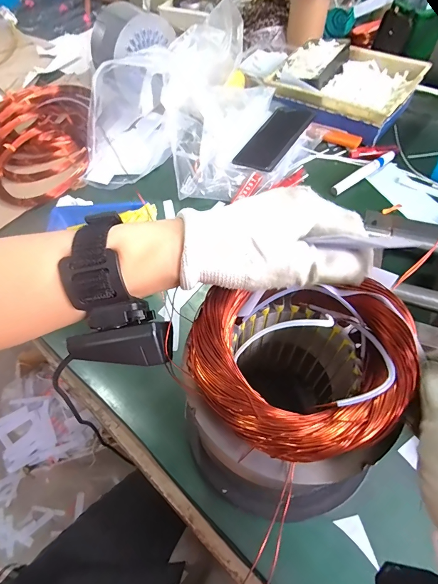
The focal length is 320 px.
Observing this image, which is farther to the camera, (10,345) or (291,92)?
(291,92)

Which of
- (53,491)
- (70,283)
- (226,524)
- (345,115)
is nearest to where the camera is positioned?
(70,283)

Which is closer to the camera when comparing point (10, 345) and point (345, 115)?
point (10, 345)

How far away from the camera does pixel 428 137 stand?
651 millimetres

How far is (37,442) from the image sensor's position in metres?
0.856

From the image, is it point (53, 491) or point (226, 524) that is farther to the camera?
point (53, 491)

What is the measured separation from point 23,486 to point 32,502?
0.061m

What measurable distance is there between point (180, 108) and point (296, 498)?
700mm

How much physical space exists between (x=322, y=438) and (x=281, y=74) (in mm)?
700

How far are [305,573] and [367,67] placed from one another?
2.737ft

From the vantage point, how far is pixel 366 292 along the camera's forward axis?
8.51 inches

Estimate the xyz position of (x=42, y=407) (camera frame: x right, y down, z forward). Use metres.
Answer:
(-0.515, 0.338, 0.894)

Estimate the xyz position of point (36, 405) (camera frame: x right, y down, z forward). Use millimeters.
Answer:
(-532, 332, 895)

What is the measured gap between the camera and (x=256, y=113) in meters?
0.663

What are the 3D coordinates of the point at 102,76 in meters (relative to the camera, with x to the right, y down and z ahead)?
(-0.190, -0.346, 0.542)

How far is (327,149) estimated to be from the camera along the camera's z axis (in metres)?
0.642

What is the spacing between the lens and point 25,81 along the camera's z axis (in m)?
0.852

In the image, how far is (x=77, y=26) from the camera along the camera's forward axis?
3.682 ft

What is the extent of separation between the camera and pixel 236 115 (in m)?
0.667

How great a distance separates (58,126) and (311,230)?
0.709 m

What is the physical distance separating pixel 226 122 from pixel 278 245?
56.8 centimetres

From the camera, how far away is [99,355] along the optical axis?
0.216 m

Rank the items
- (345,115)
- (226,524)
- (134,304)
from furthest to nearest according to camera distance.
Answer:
(345,115) > (226,524) > (134,304)
